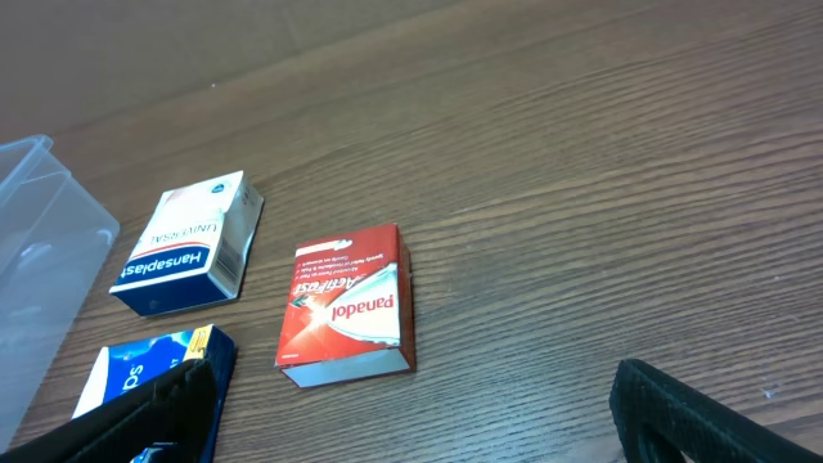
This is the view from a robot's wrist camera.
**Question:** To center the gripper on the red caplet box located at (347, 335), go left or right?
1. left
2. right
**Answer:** 1. left

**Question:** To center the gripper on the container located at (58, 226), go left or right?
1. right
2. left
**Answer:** 2. left

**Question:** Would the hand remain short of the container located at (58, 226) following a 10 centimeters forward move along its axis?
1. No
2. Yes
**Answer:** 2. Yes

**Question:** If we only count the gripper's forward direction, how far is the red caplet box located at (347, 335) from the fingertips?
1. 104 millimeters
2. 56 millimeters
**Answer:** 1. 104 millimeters

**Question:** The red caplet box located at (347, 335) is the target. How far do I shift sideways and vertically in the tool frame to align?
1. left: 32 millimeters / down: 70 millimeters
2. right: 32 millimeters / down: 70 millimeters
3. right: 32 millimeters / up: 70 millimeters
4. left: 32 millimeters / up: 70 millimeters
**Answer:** 1. left: 32 millimeters / down: 70 millimeters

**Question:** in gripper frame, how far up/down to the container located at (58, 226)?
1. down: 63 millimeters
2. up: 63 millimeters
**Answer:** 1. down: 63 millimeters

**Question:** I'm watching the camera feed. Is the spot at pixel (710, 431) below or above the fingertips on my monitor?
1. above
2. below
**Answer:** 2. below

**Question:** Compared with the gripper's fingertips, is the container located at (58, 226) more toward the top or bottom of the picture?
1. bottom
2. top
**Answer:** 2. top

